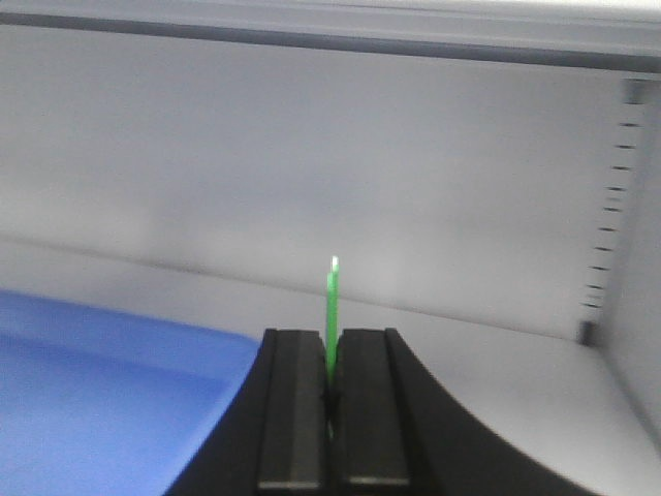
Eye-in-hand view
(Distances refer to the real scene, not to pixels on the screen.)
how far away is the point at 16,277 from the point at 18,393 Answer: 23.4 centimeters
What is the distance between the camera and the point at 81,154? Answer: 61.8 centimeters
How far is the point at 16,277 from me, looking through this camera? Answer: 56.7 centimeters
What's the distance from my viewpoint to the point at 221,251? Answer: 61.6 centimeters
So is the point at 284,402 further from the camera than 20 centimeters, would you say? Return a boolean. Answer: false
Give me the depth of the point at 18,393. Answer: 37.5 centimeters
